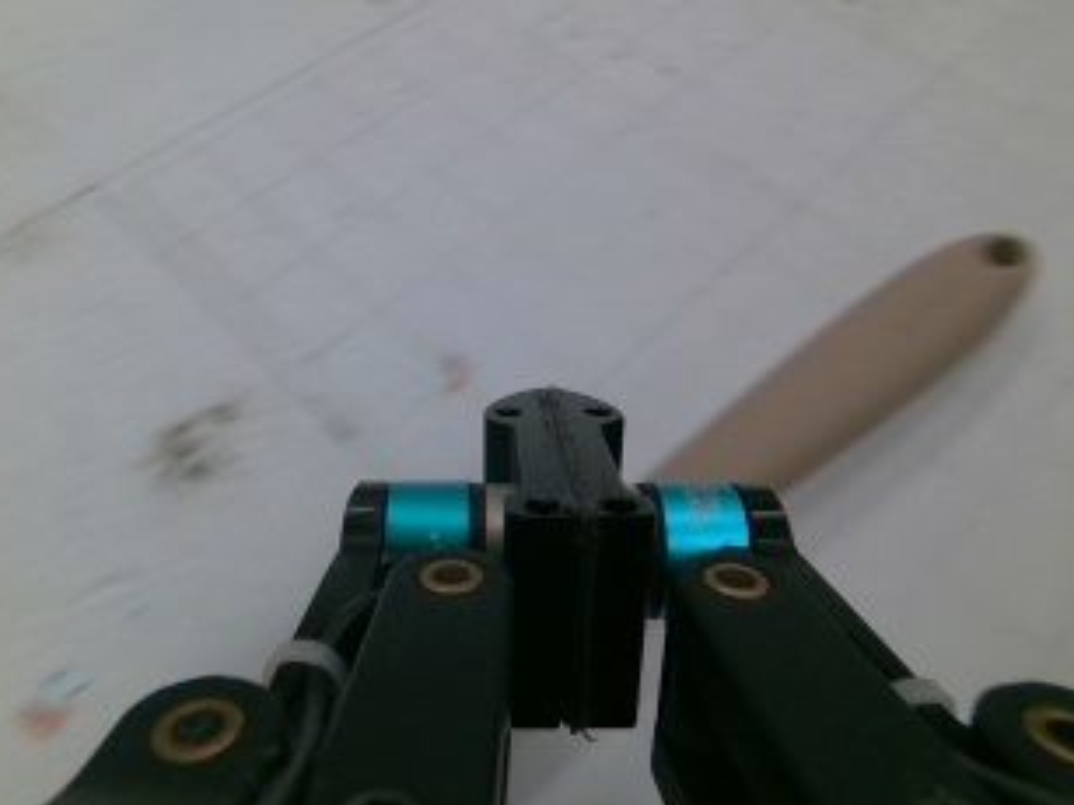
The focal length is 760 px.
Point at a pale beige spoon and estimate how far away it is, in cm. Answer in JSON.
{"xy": [932, 309], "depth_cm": 17.4}
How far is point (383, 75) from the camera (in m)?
0.213
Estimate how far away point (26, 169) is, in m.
0.190
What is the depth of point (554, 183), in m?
0.195
